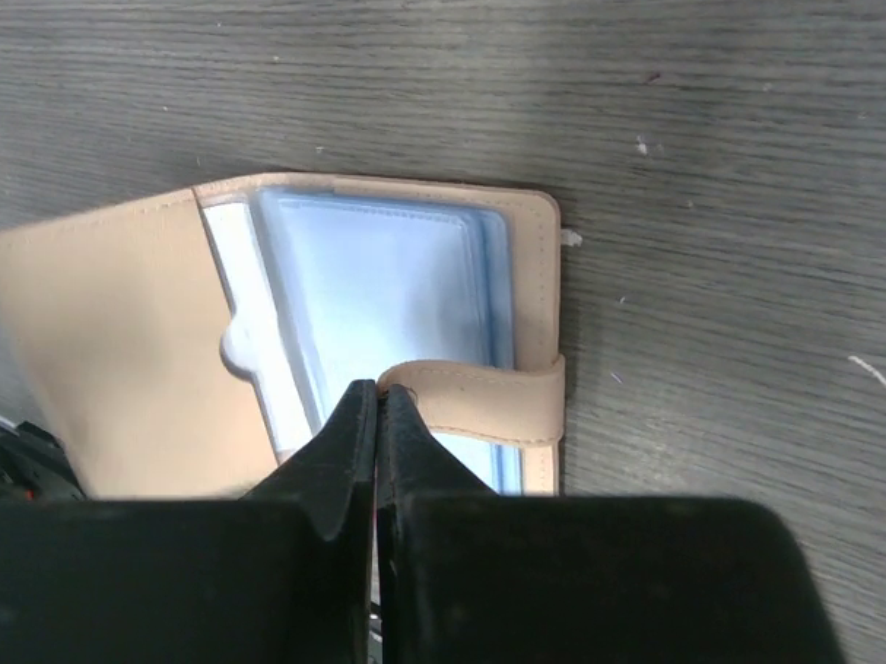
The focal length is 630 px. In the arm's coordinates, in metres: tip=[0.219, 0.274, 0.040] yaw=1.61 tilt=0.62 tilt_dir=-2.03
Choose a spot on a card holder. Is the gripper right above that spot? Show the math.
Card holder: at (384, 276)
Where the gripper would land: (436, 335)
Error right in the picture ≈ -0.015 m
Error up in the picture ≈ 0.014 m
Picture right, in the arm's axes = (cos(yaw), sin(yaw)) = (cos(1.61), sin(1.61)) = (-0.039, 0.999)
Picture up, in the arm's axes = (-sin(yaw), cos(yaw)) = (-0.999, -0.039)
Move = error right · picture right + error up · picture up = -0.015 · (-0.039, 0.999) + 0.014 · (-0.999, -0.039) = (-0.013, -0.016) m
Target = tip + move = (0.219, 0.274) + (-0.013, -0.016) = (0.206, 0.258) m
Length of the move = √((-0.013)² + (-0.016)²) = 0.021 m
Lined up (within 0.02 m)? 0.021 ≥ 0.02, so no
